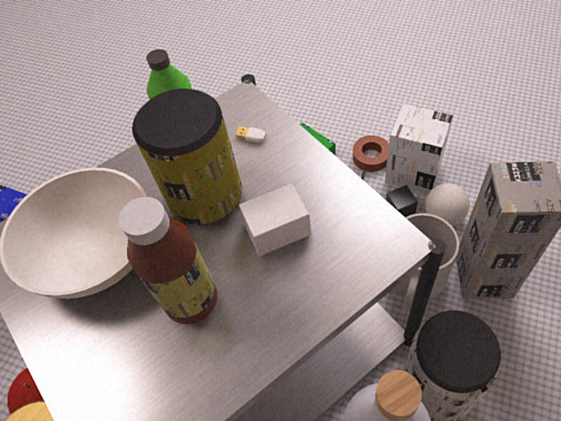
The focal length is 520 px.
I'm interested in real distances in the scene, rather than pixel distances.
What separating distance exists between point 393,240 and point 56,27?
94.8 cm

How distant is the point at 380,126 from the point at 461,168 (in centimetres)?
15.3

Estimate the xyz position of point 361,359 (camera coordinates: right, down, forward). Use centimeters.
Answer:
(10.0, 18.5, 64.3)

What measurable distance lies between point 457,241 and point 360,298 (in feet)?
0.829

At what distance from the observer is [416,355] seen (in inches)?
20.64

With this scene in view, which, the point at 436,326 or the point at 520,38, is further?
the point at 520,38

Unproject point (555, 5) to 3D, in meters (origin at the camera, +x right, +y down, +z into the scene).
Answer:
(0.546, -0.407, 1.004)

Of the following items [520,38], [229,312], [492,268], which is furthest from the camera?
[520,38]

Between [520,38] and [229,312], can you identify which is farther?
[520,38]

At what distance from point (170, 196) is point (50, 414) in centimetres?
25.5

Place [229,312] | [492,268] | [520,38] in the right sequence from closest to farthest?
[229,312], [492,268], [520,38]

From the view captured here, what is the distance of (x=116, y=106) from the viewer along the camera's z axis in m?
0.961

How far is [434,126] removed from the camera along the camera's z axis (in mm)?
716

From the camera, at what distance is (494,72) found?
3.013 ft

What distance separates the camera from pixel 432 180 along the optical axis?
75.4 cm

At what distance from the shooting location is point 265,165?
0.533 metres

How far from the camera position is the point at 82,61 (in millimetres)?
1041

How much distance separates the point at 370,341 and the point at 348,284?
9.21 inches

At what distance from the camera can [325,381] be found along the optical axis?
0.633 m

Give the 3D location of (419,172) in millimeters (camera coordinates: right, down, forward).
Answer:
(204, -56, 753)

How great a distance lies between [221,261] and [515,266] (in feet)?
1.177

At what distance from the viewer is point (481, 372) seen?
0.497 m
